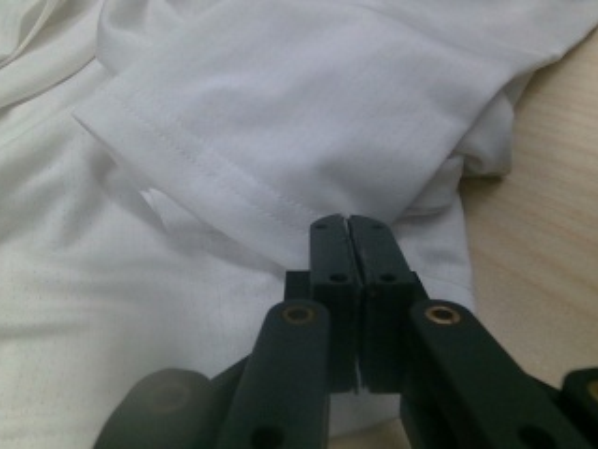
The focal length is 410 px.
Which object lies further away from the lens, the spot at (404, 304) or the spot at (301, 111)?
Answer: spot at (301, 111)
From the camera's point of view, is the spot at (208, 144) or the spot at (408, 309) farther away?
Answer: spot at (208, 144)
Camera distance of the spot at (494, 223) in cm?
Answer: 11.9
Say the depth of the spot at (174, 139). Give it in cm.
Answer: 9.6
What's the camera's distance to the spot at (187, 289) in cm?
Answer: 10.0
